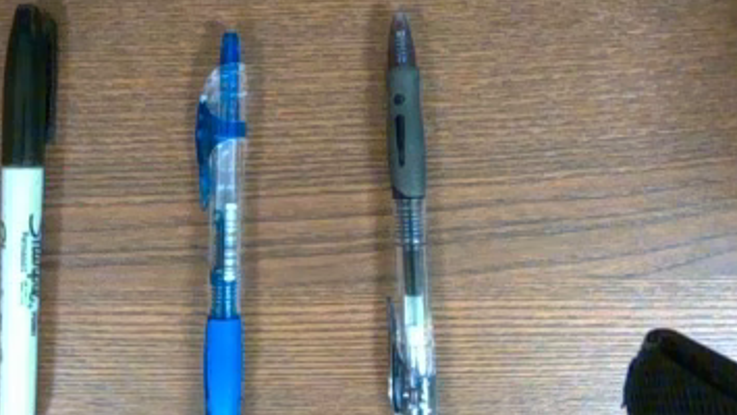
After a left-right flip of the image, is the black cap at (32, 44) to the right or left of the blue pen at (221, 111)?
Right.
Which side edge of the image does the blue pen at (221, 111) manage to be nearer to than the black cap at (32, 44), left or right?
Right.
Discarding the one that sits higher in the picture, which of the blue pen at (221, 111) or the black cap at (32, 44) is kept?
The blue pen.
